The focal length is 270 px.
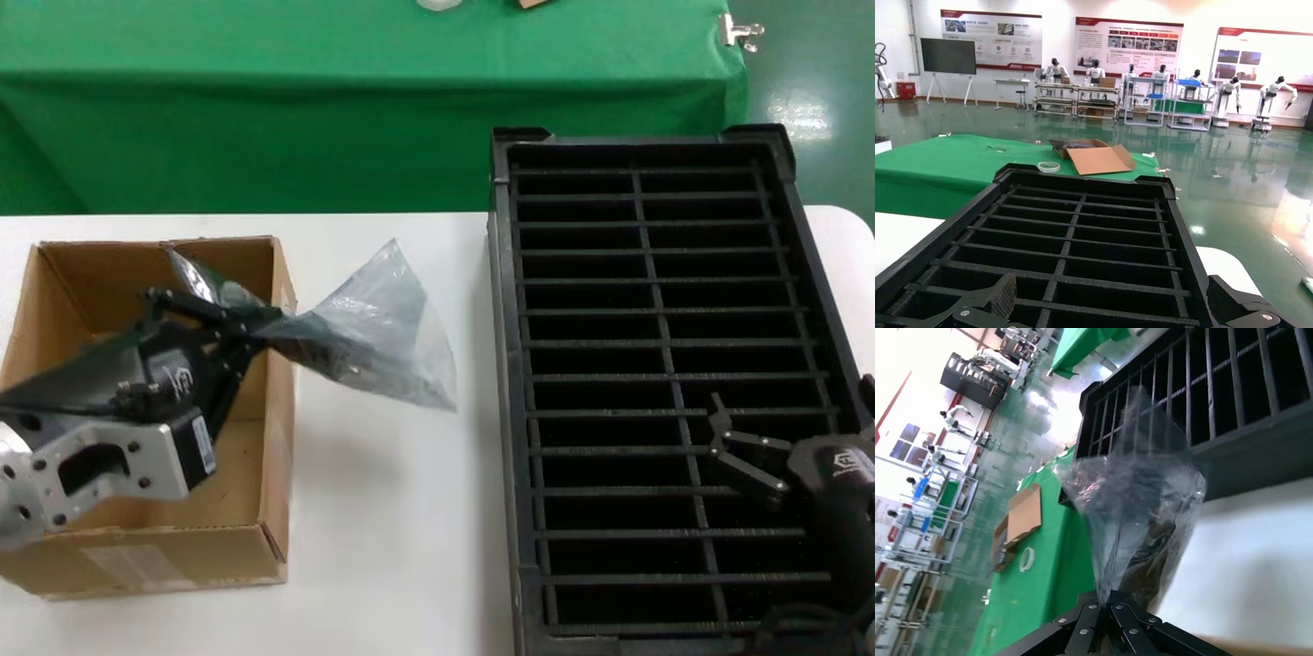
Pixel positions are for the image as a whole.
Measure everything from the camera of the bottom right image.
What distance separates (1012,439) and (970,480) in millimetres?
1954

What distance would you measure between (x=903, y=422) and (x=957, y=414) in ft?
4.178

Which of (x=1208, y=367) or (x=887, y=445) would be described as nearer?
(x=1208, y=367)

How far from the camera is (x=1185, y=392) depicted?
0.470m

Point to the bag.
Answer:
(1138,499)

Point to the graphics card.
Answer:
[1160,544]

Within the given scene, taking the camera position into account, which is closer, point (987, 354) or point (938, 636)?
point (938, 636)

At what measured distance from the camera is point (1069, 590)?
0.871 metres

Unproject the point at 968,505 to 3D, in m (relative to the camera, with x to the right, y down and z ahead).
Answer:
(-2.954, 0.348, 6.384)

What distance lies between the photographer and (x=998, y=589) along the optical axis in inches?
46.15

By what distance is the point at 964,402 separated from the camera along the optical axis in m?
7.399

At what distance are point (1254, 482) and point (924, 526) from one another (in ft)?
21.762

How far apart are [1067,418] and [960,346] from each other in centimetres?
583.6

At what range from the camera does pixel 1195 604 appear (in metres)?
0.438

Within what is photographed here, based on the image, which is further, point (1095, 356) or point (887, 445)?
point (887, 445)

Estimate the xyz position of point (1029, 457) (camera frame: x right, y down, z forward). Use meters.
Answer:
(-0.991, -0.525, 4.237)

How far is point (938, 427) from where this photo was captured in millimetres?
7031

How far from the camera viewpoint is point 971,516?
609.6 centimetres

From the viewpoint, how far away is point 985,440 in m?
7.294
